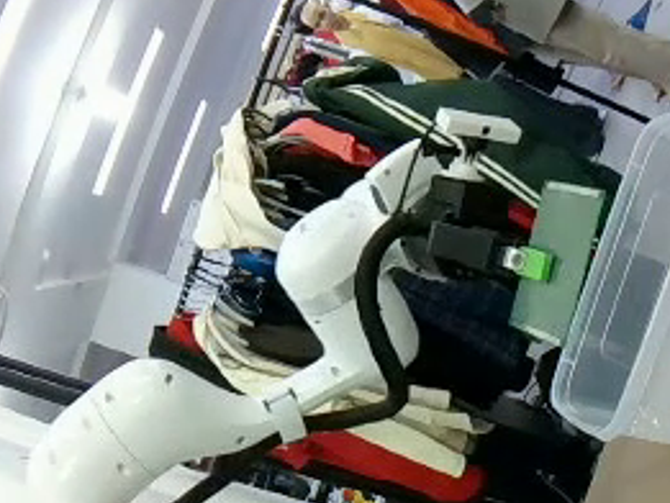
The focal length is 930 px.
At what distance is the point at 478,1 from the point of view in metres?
3.26

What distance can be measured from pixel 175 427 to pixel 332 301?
200 mm

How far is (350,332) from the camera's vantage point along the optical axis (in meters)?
0.88

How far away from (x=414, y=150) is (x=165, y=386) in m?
0.33

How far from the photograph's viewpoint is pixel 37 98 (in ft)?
13.06

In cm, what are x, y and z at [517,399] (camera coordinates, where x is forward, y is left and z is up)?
(208.7, -41.9, -34.0)

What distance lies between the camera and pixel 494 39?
11.238 ft

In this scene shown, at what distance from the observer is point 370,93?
1983 mm

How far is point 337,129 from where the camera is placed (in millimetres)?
1965

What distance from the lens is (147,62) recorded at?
222.20 inches

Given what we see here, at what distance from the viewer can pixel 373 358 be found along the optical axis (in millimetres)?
897

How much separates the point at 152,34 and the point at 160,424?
5062 mm

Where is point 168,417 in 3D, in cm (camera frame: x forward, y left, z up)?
(88.9, 16.6, -15.7)

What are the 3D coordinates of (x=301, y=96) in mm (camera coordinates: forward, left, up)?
(2080, 81, 351)

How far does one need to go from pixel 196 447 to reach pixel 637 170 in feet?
1.75

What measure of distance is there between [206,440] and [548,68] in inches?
128.17

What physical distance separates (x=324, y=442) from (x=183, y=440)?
1216 mm

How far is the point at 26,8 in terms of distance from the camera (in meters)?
3.39
